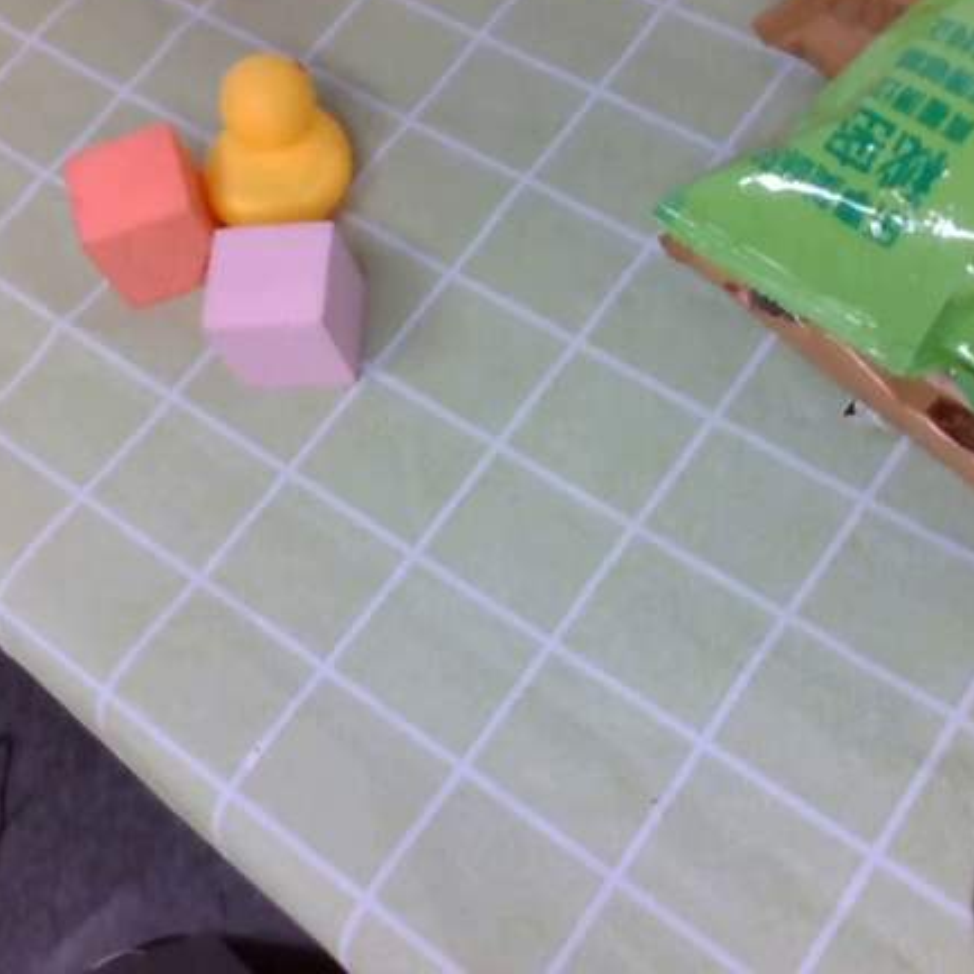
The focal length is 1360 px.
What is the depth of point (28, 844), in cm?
105.3
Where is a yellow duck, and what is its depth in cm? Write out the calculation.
Pixel: (277, 164)
Opposite edges: (214, 140), (346, 140)
Size in the image = 346 - 214 = 132 px
Real size ≈ 4.0 cm
Depth = focal length * real size / size in the image = 1360 * 4.0 / 132 = 41.2 cm
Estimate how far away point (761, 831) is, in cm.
33.8
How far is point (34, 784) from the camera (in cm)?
107.3
